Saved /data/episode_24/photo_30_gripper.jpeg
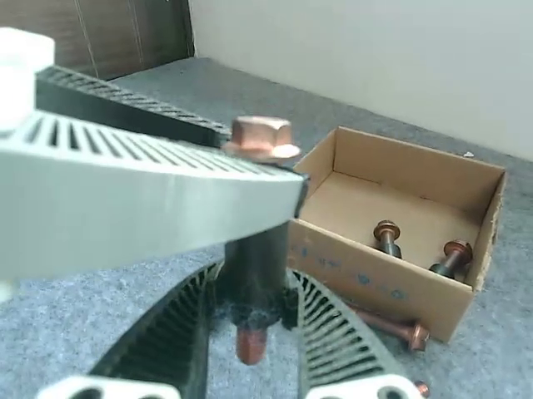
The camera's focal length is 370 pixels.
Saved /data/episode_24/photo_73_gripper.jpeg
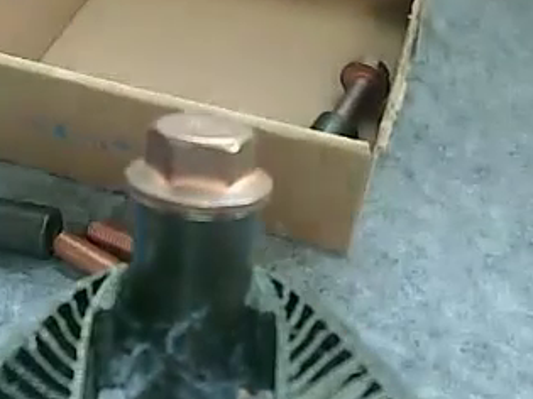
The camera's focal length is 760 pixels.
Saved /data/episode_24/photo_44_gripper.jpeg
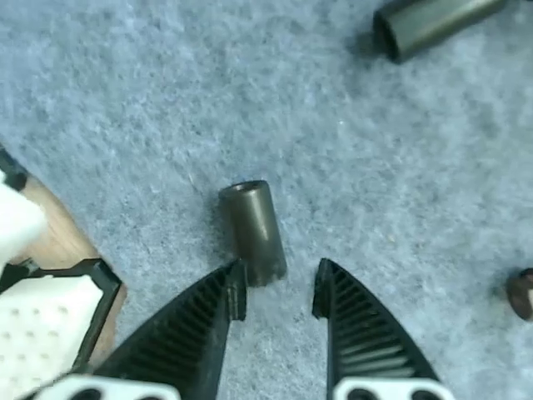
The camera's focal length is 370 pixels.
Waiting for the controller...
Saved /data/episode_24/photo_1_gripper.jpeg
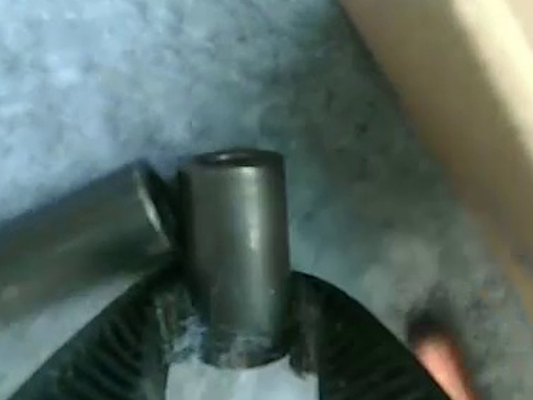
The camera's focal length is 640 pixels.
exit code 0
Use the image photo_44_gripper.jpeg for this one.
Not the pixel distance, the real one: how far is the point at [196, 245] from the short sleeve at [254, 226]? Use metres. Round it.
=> About 0.03 m.
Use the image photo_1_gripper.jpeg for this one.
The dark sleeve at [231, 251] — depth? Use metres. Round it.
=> About 0.10 m.
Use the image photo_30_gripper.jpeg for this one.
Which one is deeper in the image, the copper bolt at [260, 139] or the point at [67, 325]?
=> The point at [67, 325].
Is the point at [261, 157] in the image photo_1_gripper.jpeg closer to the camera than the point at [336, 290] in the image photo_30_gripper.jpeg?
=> Yep.
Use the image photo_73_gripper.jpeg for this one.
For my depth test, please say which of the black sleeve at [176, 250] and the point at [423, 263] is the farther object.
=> The point at [423, 263].
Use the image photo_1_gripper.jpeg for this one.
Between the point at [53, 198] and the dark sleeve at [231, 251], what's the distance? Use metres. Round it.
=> About 0.04 m.
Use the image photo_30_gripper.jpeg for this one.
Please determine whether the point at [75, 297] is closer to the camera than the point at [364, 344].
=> Nope.
